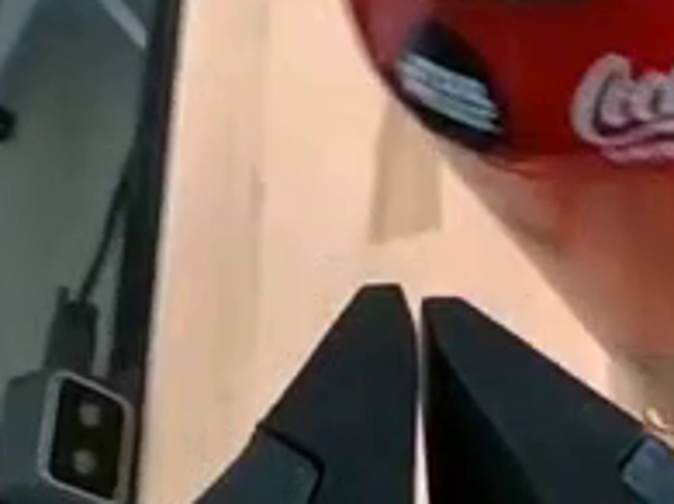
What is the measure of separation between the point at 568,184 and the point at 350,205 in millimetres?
343

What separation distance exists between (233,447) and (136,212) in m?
0.13

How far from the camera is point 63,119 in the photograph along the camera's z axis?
183.2 centimetres

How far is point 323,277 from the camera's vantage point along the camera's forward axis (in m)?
0.45

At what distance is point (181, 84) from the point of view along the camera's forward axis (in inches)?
20.99

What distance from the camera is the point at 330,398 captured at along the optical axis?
0.08m

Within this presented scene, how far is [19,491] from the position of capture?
0.40 meters

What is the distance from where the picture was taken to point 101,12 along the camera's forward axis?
6.202ft

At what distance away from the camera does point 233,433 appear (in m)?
0.43

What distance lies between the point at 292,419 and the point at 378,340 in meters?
0.02

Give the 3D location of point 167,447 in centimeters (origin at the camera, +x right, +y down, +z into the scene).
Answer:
(-6.6, 7.5, 44.6)

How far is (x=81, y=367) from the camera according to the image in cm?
44.1

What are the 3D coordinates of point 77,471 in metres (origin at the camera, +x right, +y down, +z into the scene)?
(-0.095, 0.079, 0.417)

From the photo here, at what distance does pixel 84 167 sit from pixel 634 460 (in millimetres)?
1740

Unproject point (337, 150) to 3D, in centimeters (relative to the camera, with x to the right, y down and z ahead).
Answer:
(0.0, -4.4, 47.0)

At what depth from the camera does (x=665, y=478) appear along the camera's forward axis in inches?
2.75
